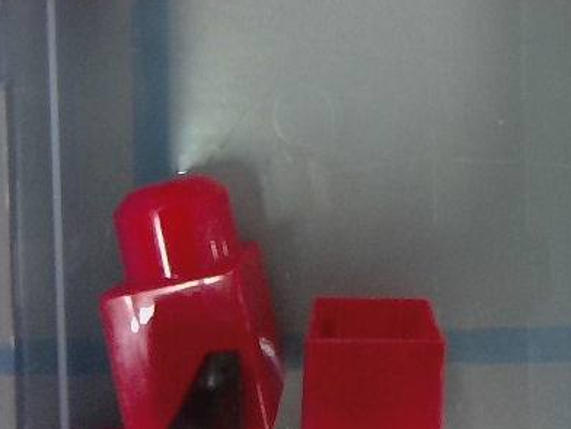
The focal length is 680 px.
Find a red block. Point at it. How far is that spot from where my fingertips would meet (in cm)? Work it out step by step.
Where the fingertips would meet: pixel (424, 369), depth ≈ 16.0 cm
Red block: pixel (376, 350), depth ≈ 14.8 cm
Forward = object depth - fingertip depth = 14.8 - 16.0 = -1.2 cm
Right of the fingertips ≈ -1.2 cm
Down from the fingertips ≈ -0.8 cm
Total distance = √(forward² + right² + down²) = √((-1.2)² + (-1.2)² + (-0.8)²) = 1.9 cm
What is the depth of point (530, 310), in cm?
19.0
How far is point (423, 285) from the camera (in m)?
0.188
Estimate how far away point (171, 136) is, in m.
0.183
